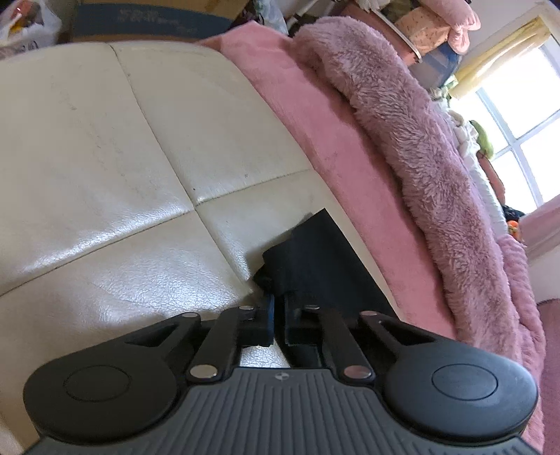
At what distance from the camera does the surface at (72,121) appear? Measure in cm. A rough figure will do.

12 centimetres from the camera.

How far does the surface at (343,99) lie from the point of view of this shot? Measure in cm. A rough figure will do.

That's 29 centimetres.

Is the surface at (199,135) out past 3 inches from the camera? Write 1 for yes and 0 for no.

1

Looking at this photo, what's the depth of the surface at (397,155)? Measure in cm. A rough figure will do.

Estimated at 26 centimetres.

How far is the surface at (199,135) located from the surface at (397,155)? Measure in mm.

roughly 211 millimetres

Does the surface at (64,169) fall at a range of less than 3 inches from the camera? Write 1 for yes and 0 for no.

0

